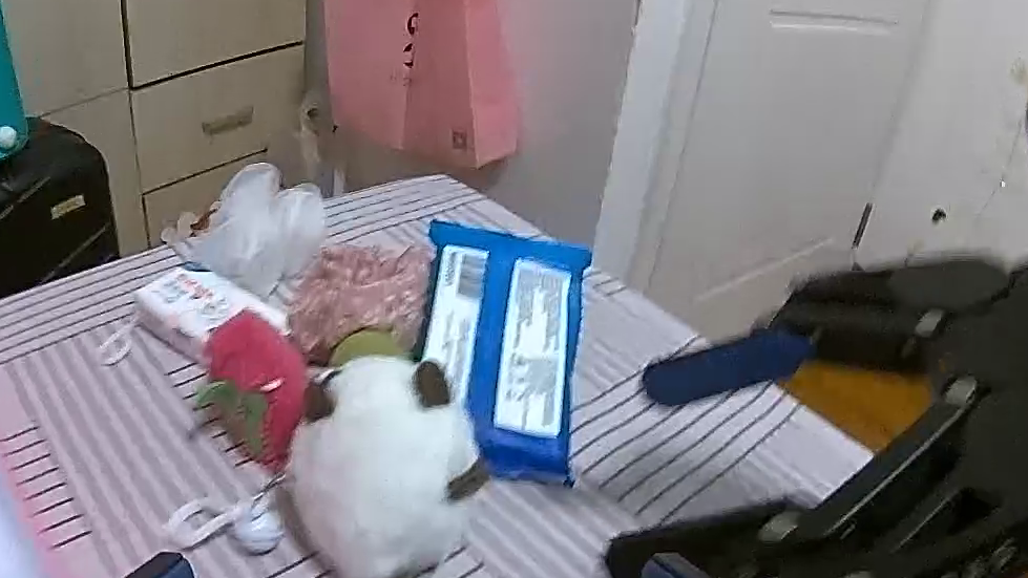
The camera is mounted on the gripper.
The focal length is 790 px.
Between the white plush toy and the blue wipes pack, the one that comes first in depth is the white plush toy.
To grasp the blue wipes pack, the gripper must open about 75 millimetres.
